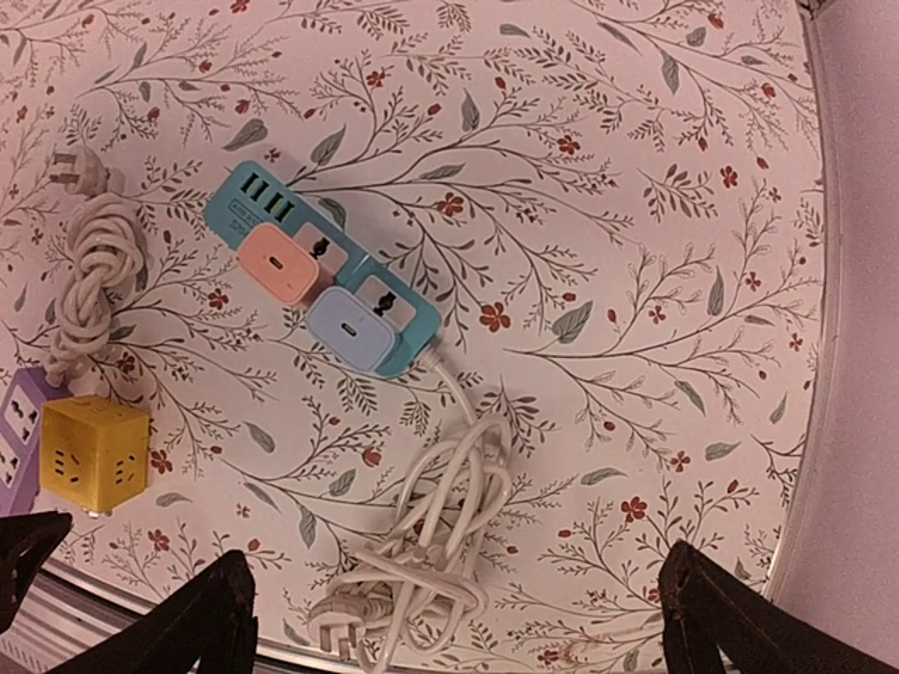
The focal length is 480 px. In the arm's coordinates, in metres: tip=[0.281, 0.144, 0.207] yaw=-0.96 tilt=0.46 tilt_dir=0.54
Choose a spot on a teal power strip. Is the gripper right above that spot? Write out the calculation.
Teal power strip: pixel (250, 200)
Spot straight below the gripper: (444, 428)
Gap right in the picture ~ -0.113 m
Gap up in the picture ~ 0.139 m
Picture right, in the arm's axes = (cos(yaw), sin(yaw)) = (cos(-0.96), sin(-0.96)) = (0.574, -0.819)
Picture up, in the arm's axes = (-sin(yaw), cos(yaw)) = (0.819, 0.574)
Move = gap right * picture right + gap up * picture up = -0.113 * (0.574, -0.819) + 0.139 * (0.819, 0.574) = (0.049, 0.172) m
Goal = tip + move = (0.281, 0.144) + (0.049, 0.172) = (0.330, 0.316) m
Length of the move = sqrt(0.049**2 + 0.172**2) = 0.179 m
Lined up (within 0.02 m)? 0.179 >= 0.02, so no
